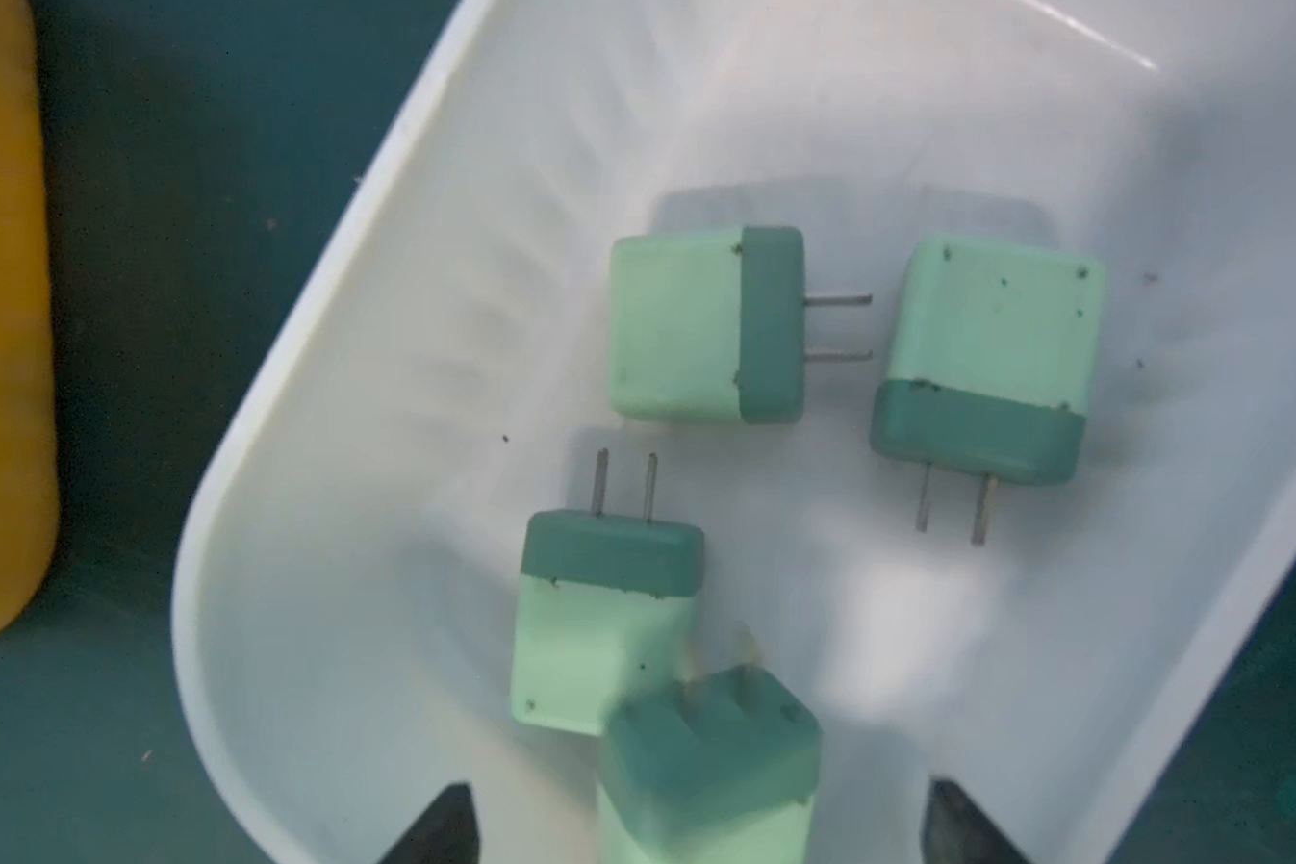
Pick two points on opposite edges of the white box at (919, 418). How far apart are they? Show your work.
True size ~ 16.4 cm
Edges: (409, 99), (1250, 626)
Size in pixels = sqrt((1250 - 409)**2 + (626 - 99)**2) = 992 px
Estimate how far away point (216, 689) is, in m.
0.126
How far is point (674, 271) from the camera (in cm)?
15.5
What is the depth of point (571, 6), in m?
0.136
